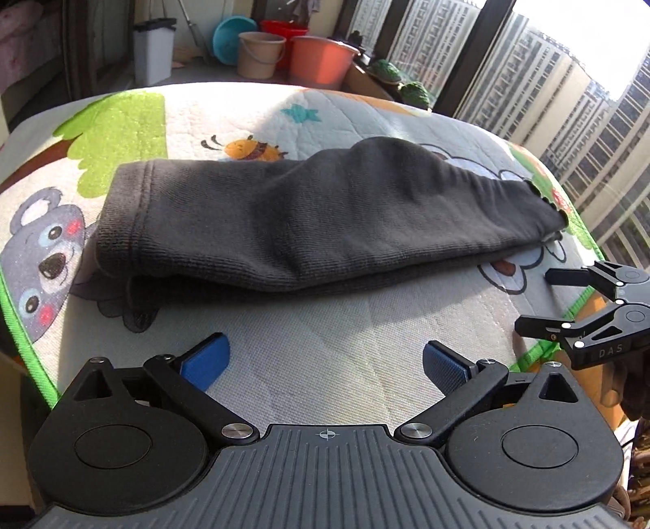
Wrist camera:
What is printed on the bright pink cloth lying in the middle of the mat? The cloth lying in the middle of the mat is dark grey, not bright pink, and no print shows on it.
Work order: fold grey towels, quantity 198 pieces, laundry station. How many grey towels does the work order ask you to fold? The work order asks for 198 pieces to be folded.
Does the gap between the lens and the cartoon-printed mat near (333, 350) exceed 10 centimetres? yep
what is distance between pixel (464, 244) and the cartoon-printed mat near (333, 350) 12.9 centimetres
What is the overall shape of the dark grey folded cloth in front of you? Long and narrow
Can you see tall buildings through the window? Yes, several tall buildings are visible outside the window.
